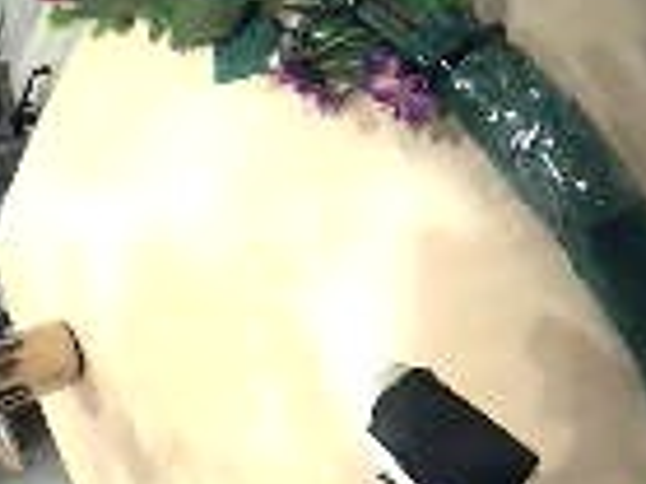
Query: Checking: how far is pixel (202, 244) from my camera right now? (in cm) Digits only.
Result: 27.8
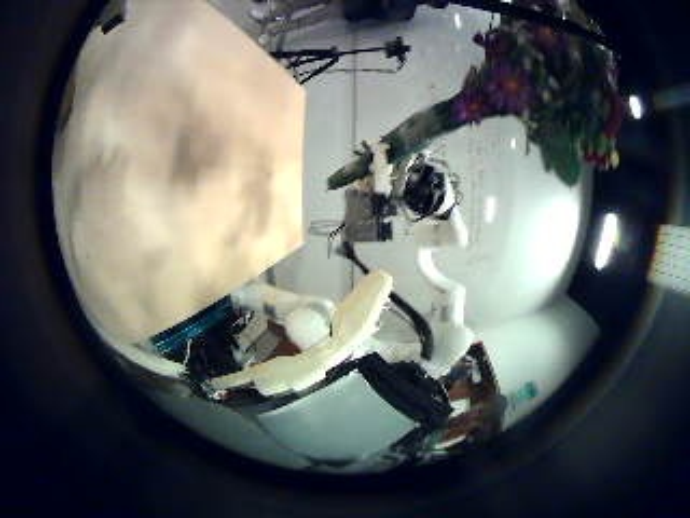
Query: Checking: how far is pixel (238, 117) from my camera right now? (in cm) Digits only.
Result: 39.2
